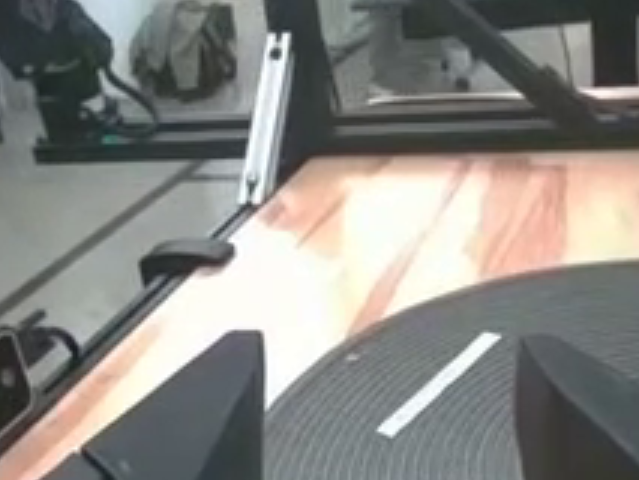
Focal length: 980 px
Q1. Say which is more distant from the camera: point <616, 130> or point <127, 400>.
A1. point <616, 130>

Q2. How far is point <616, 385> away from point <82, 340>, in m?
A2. 0.523

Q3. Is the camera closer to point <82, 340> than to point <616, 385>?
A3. no

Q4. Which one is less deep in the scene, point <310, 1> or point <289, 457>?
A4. point <289, 457>

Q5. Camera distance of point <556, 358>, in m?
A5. 0.099

